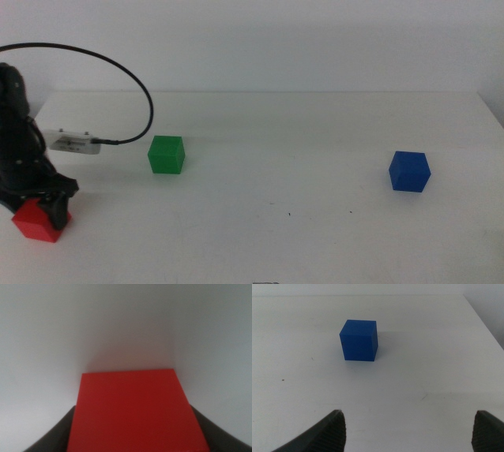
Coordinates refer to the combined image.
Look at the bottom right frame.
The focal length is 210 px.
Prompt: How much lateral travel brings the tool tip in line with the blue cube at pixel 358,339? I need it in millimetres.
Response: 71 mm to the left

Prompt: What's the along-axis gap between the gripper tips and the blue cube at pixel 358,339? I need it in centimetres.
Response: 23.2 cm

